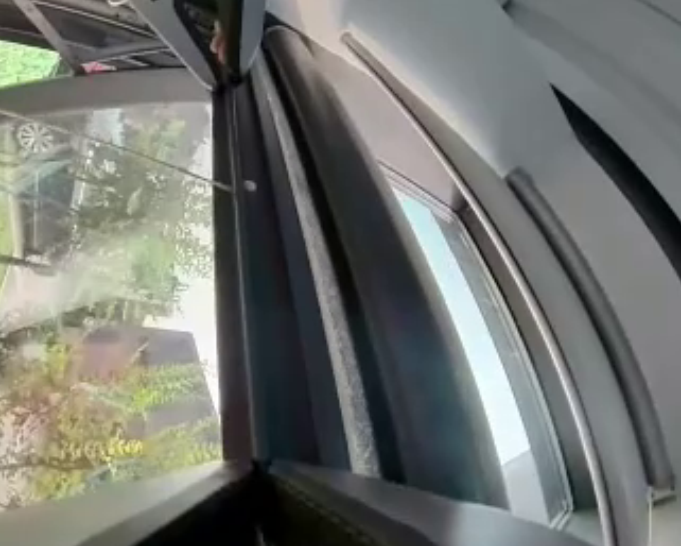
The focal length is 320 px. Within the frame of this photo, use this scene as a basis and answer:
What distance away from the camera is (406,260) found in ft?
0.517

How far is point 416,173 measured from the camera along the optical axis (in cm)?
72.9

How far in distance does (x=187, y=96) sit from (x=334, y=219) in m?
0.380

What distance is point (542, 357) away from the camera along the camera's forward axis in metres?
0.649

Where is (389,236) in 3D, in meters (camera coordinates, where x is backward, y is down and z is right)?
(-0.162, -0.018, 0.024)

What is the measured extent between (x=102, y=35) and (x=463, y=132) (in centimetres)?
64.9

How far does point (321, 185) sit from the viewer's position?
0.178 metres

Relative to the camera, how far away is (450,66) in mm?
519

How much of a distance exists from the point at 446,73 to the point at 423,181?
262 mm

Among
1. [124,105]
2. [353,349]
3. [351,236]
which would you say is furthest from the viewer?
[124,105]

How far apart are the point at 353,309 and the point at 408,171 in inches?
25.16

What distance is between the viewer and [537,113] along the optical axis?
64.8cm

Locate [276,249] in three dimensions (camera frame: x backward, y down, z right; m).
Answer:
(-0.148, -0.011, -0.029)

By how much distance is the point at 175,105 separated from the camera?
0.399m

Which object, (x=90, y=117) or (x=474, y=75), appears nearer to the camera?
(x=90, y=117)

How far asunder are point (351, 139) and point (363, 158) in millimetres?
22

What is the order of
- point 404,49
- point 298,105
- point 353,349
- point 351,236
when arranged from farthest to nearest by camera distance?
point 404,49 → point 298,105 → point 351,236 → point 353,349

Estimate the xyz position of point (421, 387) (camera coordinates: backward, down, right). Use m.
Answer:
(-0.129, 0.046, 0.034)

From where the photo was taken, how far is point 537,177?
0.760 metres

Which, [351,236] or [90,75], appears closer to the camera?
[351,236]

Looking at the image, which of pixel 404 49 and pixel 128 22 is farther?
pixel 404 49

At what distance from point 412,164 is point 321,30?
0.355m

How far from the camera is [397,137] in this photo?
0.638m
